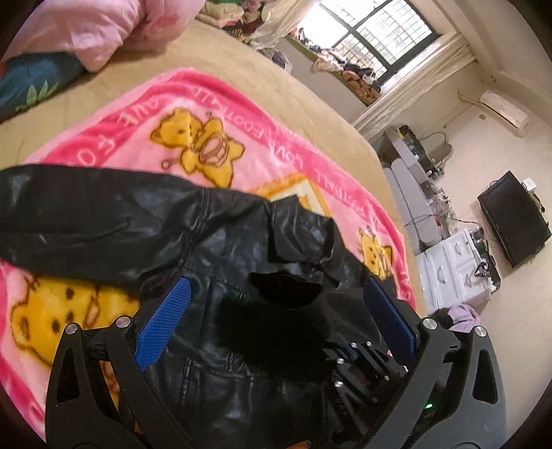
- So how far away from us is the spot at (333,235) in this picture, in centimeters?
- I'd estimate 44.3 cm.
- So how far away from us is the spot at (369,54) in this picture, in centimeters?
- I'd estimate 227.8 cm.
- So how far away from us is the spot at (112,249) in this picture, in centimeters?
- I'd estimate 18.1 cm.
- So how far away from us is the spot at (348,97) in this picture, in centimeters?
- I'd estimate 232.1 cm.
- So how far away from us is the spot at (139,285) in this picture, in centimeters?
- I'd estimate 18.2 cm.
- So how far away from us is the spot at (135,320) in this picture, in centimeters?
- I'd estimate 6.7 cm.
